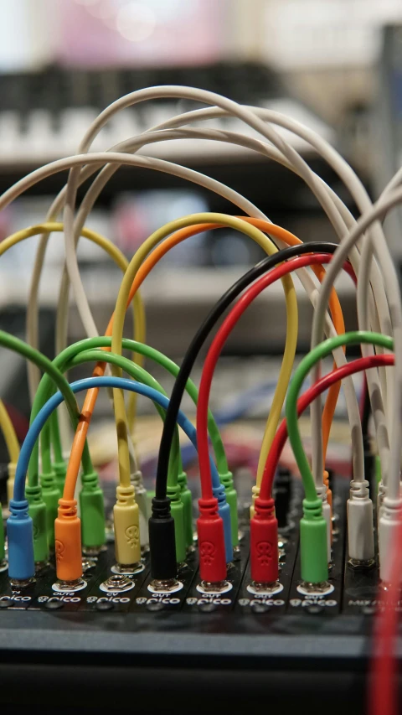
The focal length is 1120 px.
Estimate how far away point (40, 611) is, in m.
0.34
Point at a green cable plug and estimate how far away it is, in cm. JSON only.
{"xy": [177, 521], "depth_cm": 36.2}
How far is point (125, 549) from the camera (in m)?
0.36
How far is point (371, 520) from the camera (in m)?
0.35
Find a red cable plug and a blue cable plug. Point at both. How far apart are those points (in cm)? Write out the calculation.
Red cable plug: at (264, 542), depth: about 34.1 cm
Blue cable plug: at (20, 541), depth: about 35.2 cm
Offset across the image: about 7.6 cm
Depth offset = 35.2 - 34.1 = 1.1 cm
Distance = sqrt(offset across the image^2 + depth offset^2) = sqrt(7.6^2 + 1.1^2) = 7.7 cm
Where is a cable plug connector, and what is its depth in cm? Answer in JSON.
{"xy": [211, 542], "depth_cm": 34.3}
